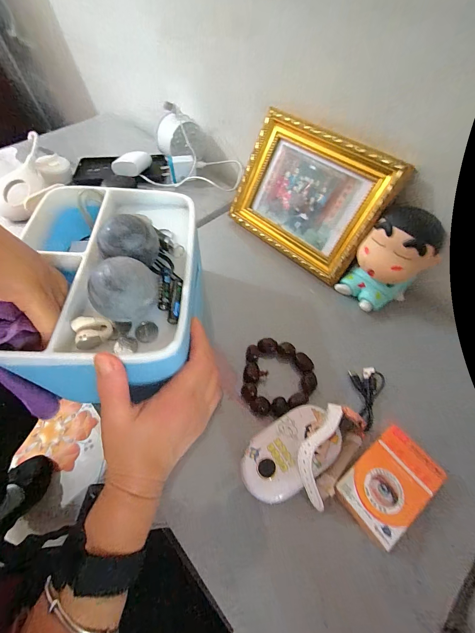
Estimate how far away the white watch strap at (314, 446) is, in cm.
24.2
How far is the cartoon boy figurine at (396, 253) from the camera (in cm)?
33.4
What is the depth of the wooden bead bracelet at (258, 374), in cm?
30.5
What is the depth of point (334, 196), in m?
0.368
